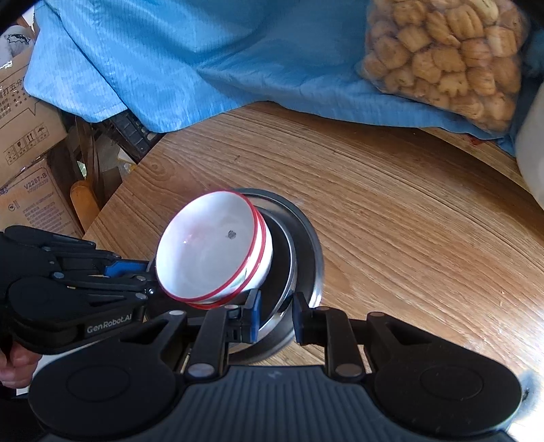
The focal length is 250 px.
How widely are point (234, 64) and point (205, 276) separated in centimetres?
31.6

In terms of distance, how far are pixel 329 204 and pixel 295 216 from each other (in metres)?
0.055

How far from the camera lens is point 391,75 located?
0.188 metres

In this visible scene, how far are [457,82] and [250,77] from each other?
0.840 ft

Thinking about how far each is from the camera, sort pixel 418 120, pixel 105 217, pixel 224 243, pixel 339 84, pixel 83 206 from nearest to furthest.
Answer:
pixel 224 243 → pixel 418 120 → pixel 339 84 → pixel 105 217 → pixel 83 206

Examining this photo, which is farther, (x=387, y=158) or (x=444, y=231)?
(x=387, y=158)

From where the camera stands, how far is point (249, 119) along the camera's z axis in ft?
1.142

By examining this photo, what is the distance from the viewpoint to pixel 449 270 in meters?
0.200

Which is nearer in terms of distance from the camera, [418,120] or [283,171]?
[418,120]

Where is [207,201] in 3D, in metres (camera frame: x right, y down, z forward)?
(-0.048, -0.024, 0.169)

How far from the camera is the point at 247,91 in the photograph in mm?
329

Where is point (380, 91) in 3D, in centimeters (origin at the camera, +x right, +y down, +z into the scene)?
(10.9, -15.0, 21.6)

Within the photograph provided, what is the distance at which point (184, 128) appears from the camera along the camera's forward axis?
1.244 feet

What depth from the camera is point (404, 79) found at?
0.588ft

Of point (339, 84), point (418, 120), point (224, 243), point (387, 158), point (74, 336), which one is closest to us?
point (74, 336)

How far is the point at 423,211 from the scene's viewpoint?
23.1 centimetres

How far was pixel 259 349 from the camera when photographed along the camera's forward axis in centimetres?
17.2

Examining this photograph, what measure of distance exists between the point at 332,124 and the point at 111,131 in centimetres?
58.7

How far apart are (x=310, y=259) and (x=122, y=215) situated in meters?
0.292

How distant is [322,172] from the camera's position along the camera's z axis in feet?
0.914

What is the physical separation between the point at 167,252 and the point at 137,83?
0.298m

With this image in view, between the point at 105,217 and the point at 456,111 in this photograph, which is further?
the point at 105,217

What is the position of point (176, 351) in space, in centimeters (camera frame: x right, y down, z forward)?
(-3.2, 3.7, 7.0)
